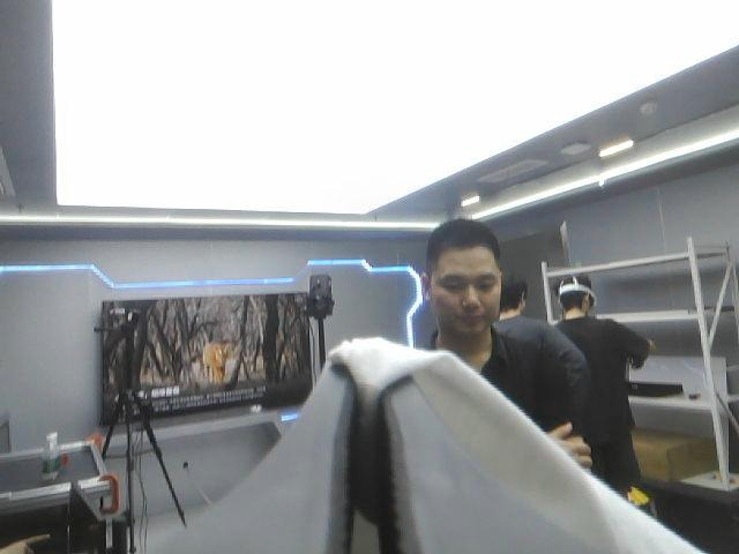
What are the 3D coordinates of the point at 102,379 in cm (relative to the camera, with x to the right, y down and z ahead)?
(-144.5, 72.0, 317.0)

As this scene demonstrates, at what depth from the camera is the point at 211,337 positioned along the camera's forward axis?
3.461 metres

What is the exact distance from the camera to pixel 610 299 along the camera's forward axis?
3632mm

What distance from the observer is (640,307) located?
3446 millimetres

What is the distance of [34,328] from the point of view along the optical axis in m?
3.134

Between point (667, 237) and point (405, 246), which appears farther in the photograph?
point (405, 246)

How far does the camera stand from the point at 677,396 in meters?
3.015

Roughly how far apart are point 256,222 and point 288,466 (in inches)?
141.66

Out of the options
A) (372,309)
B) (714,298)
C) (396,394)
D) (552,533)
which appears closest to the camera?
(552,533)

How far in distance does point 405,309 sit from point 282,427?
47.63 inches

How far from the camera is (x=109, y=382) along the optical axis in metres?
3.176

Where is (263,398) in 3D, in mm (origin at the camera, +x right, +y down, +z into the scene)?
(-611, 911, 3466)

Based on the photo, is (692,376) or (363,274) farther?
(363,274)

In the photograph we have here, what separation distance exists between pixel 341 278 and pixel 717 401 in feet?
7.503

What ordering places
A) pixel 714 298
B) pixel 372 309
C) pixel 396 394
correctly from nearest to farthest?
pixel 396 394
pixel 714 298
pixel 372 309

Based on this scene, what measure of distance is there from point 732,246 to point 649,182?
0.618 meters

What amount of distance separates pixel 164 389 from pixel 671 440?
2.686 metres

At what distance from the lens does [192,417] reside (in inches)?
129.39

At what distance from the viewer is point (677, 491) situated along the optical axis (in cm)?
262.5

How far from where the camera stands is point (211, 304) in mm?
3528

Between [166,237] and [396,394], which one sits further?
[166,237]

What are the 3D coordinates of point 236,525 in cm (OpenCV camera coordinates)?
(-1.4, 3.0, 6.3)

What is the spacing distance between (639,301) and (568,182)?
2.718ft
